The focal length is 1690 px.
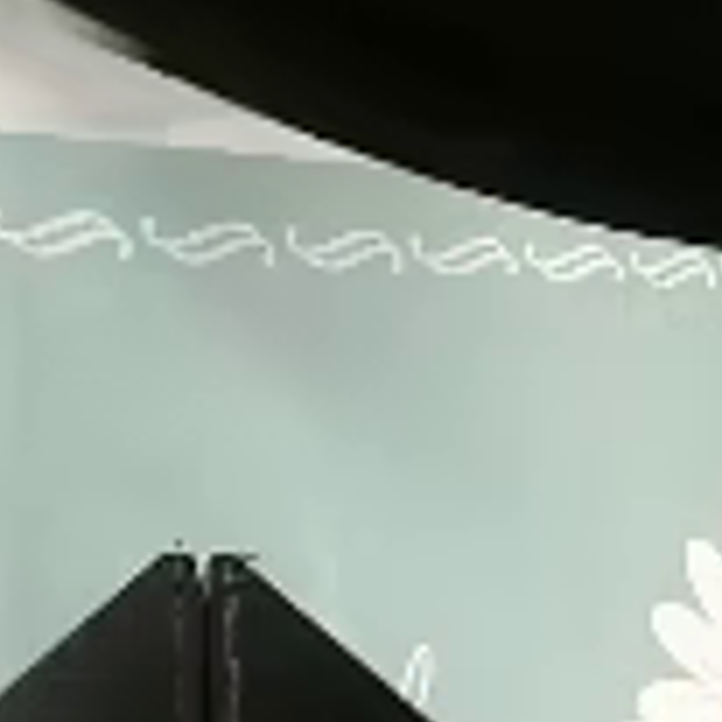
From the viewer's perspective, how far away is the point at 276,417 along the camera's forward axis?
1.158ft

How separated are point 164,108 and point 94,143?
0.018 m

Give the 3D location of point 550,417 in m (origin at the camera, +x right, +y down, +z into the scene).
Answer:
(0.045, 0.013, 0.403)

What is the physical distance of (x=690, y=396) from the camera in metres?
0.434

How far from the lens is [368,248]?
368 millimetres

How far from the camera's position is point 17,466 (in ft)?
1.034

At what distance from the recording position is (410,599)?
14.82 inches

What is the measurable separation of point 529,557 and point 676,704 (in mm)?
65

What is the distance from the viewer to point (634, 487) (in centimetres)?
42.1

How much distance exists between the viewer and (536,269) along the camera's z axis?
0.400 metres

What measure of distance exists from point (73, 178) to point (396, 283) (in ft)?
0.272

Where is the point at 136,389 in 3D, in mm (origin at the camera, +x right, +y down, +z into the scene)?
(-44, 6, 332)

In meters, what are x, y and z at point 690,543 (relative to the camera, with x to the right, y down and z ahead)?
(0.083, 0.046, 0.435)

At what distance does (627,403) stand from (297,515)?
4.06 inches

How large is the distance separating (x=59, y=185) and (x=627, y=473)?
0.556ft

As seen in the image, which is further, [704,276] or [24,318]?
[704,276]

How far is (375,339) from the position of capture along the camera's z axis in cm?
37.0

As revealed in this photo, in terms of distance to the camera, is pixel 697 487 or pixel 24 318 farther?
pixel 697 487

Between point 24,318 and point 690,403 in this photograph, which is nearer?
point 24,318

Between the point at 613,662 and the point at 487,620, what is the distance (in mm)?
44

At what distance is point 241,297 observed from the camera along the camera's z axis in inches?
13.67
